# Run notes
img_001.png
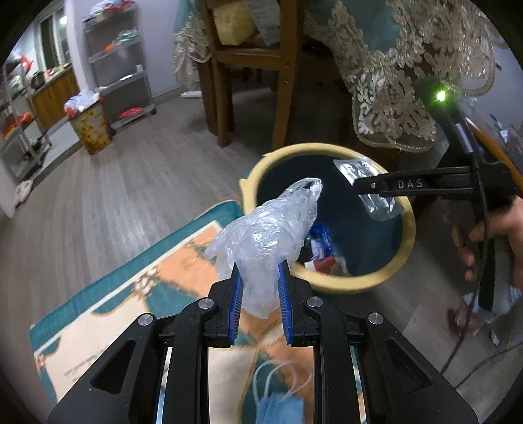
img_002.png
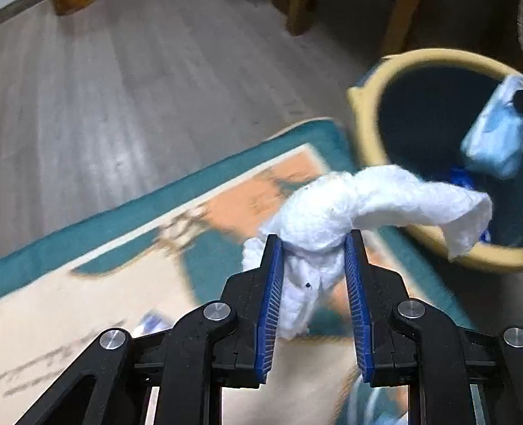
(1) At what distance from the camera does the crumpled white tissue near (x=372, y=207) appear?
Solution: 11.9 cm
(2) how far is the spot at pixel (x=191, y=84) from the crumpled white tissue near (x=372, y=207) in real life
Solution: 65.8 cm
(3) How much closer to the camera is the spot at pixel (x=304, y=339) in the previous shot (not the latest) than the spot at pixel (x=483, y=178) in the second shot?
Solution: 34.7 cm
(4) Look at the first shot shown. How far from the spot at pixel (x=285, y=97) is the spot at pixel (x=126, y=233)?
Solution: 59.7 cm
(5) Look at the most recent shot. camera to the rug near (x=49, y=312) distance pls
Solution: 24.7 cm
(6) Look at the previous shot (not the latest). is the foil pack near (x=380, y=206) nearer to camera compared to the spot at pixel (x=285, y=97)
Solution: Yes
